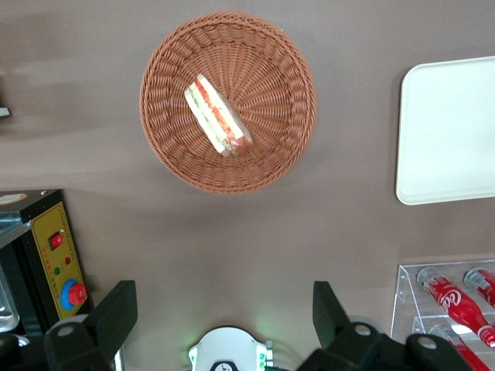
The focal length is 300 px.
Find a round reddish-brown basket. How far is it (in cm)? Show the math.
Position in the image: (171, 148)
Opposite edges: (139, 102), (315, 102)
Size in pixels = 315 - 139 = 176 px
True size ~ 29.0 cm
Distance = focal length * true size / size in pixels = 300 * 29.0 / 176 = 49.4 cm
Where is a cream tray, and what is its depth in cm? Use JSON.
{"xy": [448, 131], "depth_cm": 56.4}
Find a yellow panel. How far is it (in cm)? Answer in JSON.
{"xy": [54, 256], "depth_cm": 56.4}
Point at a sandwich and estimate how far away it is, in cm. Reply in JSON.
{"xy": [218, 117], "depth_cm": 45.7}
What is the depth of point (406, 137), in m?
0.567
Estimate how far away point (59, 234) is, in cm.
58.2
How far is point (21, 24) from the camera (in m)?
0.503
